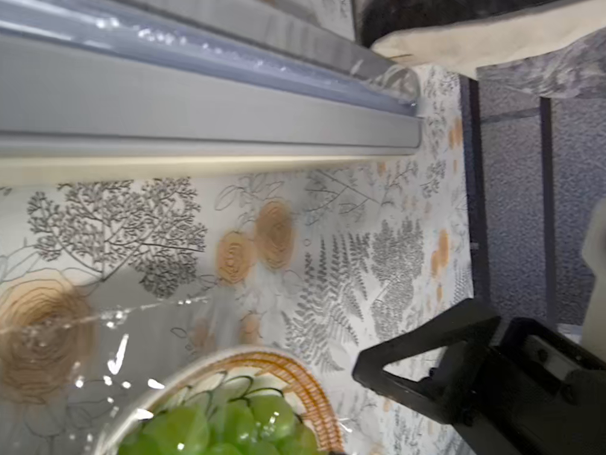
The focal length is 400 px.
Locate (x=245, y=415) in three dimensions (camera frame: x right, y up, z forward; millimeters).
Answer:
(-25, -74, 167)

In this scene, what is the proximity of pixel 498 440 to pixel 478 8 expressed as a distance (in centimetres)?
28.1

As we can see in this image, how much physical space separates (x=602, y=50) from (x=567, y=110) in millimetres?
247

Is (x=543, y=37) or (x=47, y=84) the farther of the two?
(x=543, y=37)

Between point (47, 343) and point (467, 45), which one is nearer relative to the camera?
point (47, 343)

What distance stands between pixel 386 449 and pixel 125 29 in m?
0.397

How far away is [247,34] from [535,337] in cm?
18.1

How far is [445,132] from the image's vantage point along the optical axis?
1.900ft

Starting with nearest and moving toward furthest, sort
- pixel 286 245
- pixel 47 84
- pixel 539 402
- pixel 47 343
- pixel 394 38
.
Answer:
pixel 47 84 → pixel 47 343 → pixel 539 402 → pixel 286 245 → pixel 394 38

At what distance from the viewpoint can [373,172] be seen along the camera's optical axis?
0.377 meters

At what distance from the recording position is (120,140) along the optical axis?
0.304 feet

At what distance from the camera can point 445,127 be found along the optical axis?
580mm

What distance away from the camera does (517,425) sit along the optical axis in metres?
0.216

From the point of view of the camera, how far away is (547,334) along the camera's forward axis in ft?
0.690

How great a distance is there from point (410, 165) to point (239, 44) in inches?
14.05

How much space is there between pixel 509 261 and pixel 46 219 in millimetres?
719

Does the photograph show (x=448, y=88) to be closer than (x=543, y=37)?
No

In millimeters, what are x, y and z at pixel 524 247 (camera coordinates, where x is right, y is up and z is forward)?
(327, -31, 709)

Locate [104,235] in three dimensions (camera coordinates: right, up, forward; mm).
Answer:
(-79, -3, 148)

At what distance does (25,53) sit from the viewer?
71 mm

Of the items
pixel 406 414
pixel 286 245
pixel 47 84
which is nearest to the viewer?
pixel 47 84

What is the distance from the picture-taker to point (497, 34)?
1.134 feet

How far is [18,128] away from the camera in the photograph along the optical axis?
0.072 metres
